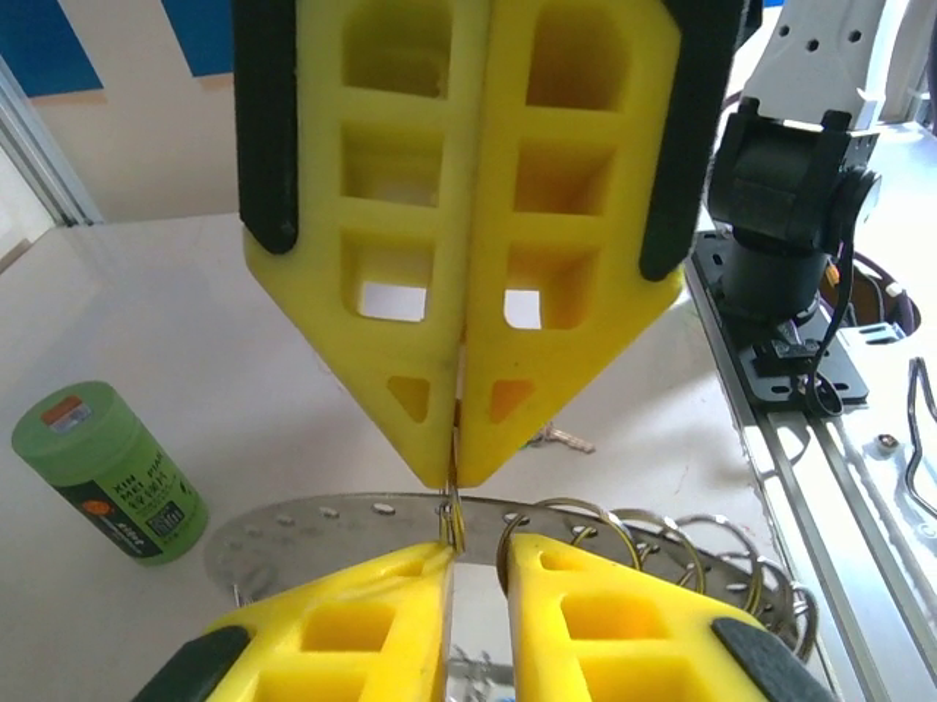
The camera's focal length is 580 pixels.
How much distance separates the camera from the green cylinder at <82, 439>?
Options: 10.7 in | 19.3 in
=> 10.7 in
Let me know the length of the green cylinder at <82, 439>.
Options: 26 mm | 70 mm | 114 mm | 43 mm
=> 114 mm
